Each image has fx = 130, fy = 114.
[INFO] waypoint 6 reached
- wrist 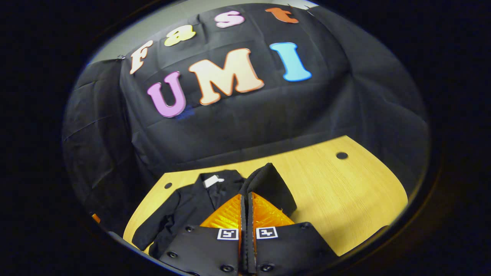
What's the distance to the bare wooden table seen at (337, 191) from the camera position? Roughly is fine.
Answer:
The bare wooden table seen at (337, 191) appears at a camera distance of 25 centimeters.
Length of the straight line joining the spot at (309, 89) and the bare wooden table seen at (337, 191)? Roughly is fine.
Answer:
The distance from the spot at (309, 89) to the bare wooden table seen at (337, 191) is 59 centimeters.
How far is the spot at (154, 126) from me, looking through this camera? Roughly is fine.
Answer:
The scene depth at the spot at (154, 126) is 70 centimeters.
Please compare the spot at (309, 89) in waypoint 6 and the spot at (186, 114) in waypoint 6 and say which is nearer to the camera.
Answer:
Out of the spot at (309, 89) in waypoint 6 and the spot at (186, 114) in waypoint 6, closest to the camera is the spot at (309, 89) in waypoint 6.
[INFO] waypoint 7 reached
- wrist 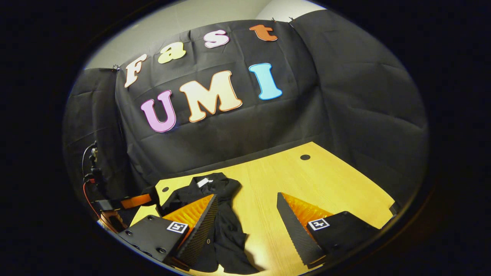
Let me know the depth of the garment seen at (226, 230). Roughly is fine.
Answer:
The distance from the camera to the garment seen at (226, 230) is 29 centimeters.
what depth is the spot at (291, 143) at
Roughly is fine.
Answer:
The depth of the spot at (291, 143) is 90 centimeters.
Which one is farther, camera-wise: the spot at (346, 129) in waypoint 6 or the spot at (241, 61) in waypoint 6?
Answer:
Between the spot at (241, 61) in waypoint 6 and the spot at (346, 129) in waypoint 6, the one that lies farther from the camera is the spot at (346, 129) in waypoint 6.
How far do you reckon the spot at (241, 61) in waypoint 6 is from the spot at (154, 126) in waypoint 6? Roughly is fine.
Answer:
The distance from the spot at (241, 61) in waypoint 6 to the spot at (154, 126) in waypoint 6 is 72 centimeters.
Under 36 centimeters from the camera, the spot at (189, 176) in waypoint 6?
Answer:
no
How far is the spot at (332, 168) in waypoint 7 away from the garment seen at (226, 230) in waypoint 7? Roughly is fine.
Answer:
The distance separating the spot at (332, 168) in waypoint 7 and the garment seen at (226, 230) in waypoint 7 is roughly 48 centimeters.
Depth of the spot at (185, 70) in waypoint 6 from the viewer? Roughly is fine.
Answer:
From where the picture was taken, the spot at (185, 70) in waypoint 6 is about 54 centimeters away.
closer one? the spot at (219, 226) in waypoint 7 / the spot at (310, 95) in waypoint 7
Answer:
Of the two, the spot at (219, 226) in waypoint 7 and the spot at (310, 95) in waypoint 7, the one nearest the camera is the spot at (219, 226) in waypoint 7.
